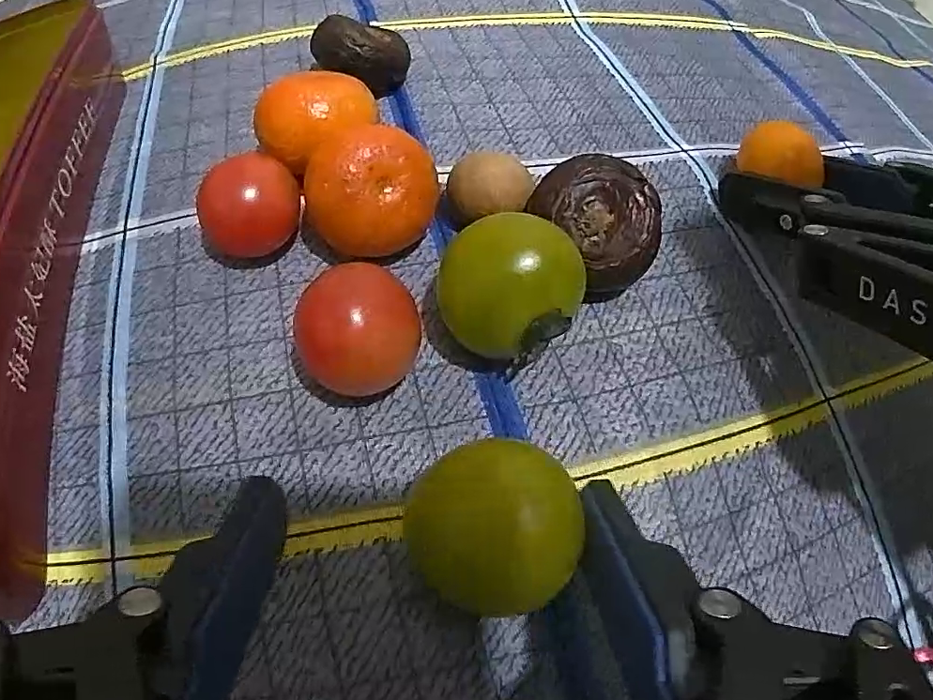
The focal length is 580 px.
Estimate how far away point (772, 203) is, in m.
0.155
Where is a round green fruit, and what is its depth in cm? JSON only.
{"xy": [496, 525], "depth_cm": 9.7}
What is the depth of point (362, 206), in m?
0.148
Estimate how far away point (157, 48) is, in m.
0.239
